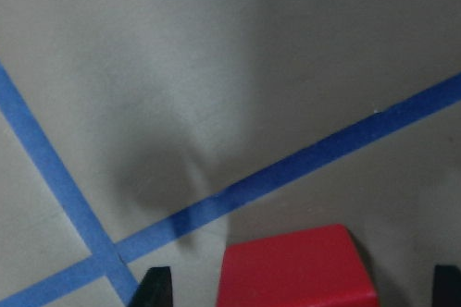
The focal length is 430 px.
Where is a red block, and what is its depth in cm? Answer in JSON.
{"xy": [300, 286], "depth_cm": 13.7}
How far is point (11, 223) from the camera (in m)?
0.168
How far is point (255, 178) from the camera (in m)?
0.168
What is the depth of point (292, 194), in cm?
17.0
